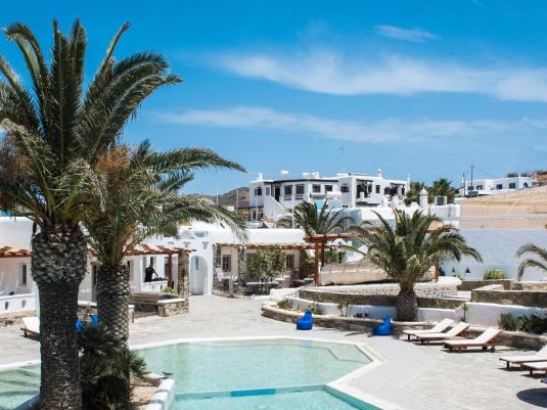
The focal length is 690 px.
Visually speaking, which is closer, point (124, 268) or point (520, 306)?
point (124, 268)

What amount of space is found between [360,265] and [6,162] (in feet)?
97.8

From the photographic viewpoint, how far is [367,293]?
2948cm

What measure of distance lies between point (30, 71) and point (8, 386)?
27.2 ft

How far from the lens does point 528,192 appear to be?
43.3 m

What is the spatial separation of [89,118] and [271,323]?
17.3 metres

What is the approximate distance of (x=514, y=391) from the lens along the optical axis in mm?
15561

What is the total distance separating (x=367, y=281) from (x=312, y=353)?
1702 centimetres

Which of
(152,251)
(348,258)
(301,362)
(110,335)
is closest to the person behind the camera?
(110,335)

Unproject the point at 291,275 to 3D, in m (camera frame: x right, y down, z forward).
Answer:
(1.08, 4.35, 42.59)

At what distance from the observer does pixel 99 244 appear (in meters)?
14.6

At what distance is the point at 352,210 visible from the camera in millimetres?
59939

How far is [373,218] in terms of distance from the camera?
5636cm

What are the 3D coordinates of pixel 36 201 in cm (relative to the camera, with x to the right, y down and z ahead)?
(-389, -5, 1102)

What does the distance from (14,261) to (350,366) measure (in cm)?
1609

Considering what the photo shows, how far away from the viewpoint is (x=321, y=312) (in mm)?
27196

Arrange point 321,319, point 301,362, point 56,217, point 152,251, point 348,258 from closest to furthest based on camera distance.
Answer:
point 56,217
point 301,362
point 321,319
point 152,251
point 348,258

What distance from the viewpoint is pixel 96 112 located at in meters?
11.1

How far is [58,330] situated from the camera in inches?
433

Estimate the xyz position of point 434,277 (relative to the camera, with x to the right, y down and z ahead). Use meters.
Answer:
(8.30, 3.81, 36.82)

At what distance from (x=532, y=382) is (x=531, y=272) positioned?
71.7ft

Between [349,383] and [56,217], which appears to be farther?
[349,383]

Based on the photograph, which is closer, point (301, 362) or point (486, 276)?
point (301, 362)
